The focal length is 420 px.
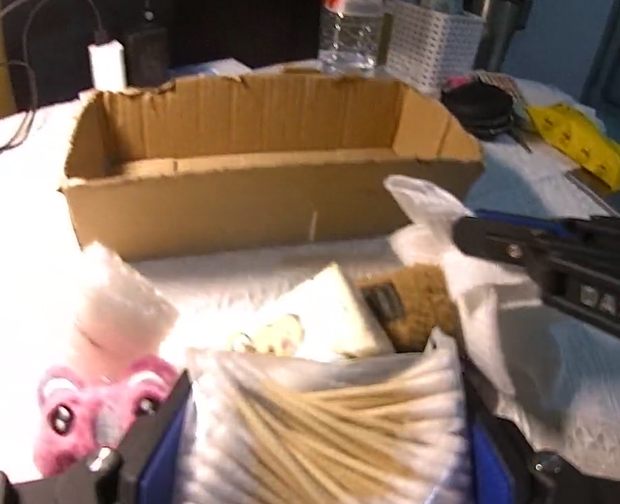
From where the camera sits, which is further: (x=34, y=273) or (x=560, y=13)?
(x=560, y=13)

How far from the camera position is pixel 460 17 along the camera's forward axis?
443mm

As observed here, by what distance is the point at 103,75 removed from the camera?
326 mm

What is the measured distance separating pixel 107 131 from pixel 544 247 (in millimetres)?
300

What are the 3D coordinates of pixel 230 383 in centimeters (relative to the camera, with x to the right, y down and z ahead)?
(-2.0, 3.2, 9.6)

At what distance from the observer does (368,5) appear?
37.5cm

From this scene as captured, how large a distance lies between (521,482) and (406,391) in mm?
40

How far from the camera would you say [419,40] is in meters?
0.477

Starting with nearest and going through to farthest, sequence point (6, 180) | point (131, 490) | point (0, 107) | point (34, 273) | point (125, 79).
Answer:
1. point (131, 490)
2. point (34, 273)
3. point (6, 180)
4. point (125, 79)
5. point (0, 107)

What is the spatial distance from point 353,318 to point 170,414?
0.294 ft

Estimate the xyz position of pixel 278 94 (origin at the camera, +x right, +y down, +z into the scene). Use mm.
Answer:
(-26, -125, 312)

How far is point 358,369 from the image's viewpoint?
0.344ft

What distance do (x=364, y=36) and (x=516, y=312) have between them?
352mm

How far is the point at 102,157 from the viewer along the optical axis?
0.284 metres

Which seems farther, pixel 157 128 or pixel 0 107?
pixel 0 107

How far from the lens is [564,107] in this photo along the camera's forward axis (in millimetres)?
439

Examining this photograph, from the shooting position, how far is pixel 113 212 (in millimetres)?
205

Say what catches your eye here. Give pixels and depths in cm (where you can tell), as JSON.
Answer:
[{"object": "cardboard box", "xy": [270, 162]}, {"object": "cotton-swab bag", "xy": [324, 466], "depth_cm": 8.5}]
